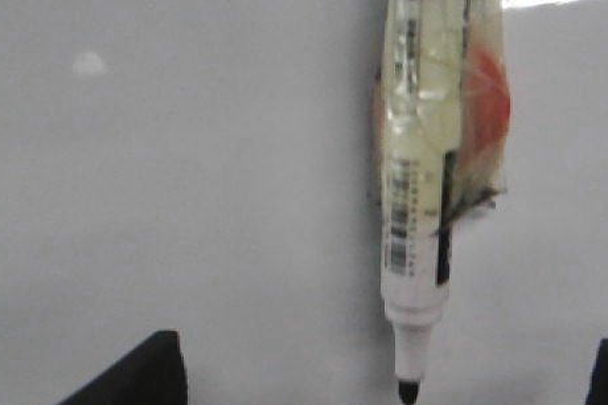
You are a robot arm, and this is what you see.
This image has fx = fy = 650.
camera depth of the white-barrelled black-tipped marker (inches) ... 5.1
the white-barrelled black-tipped marker vertical alignment error from the gripper's centerline, hand camera (inches; count up as positive) ... 1.2
